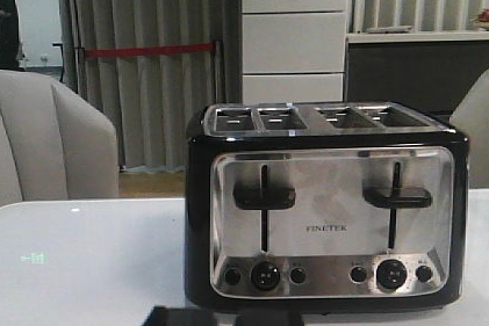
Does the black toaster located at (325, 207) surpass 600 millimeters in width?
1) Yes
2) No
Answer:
2
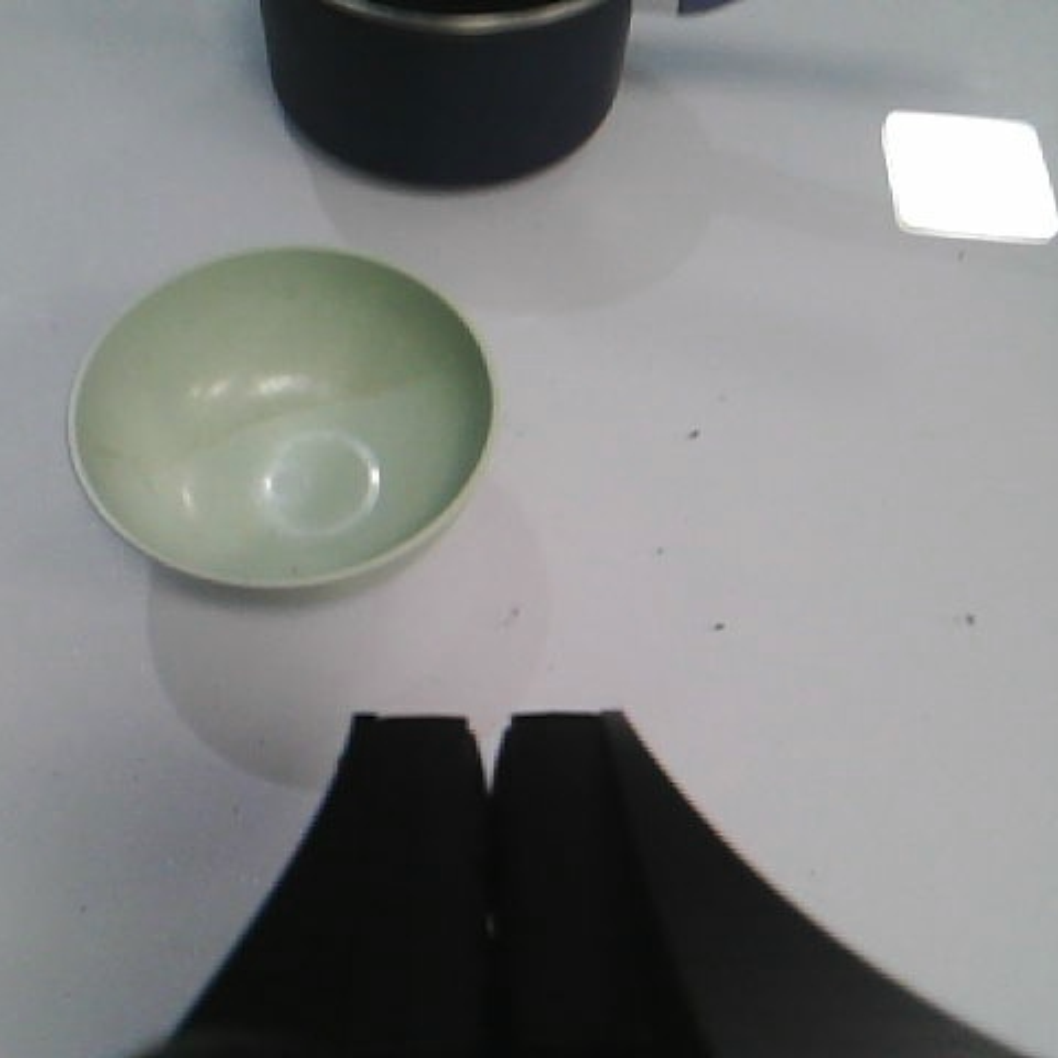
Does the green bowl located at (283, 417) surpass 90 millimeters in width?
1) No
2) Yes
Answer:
2
